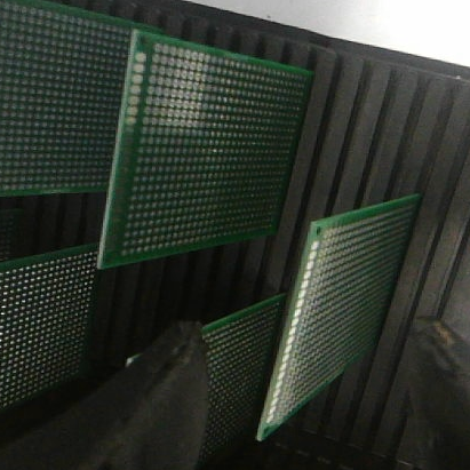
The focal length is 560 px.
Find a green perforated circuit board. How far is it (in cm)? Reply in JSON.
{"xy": [213, 117], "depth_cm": 16.1}
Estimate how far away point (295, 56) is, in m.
0.193
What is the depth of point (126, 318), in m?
0.228
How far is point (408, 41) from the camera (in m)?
0.218
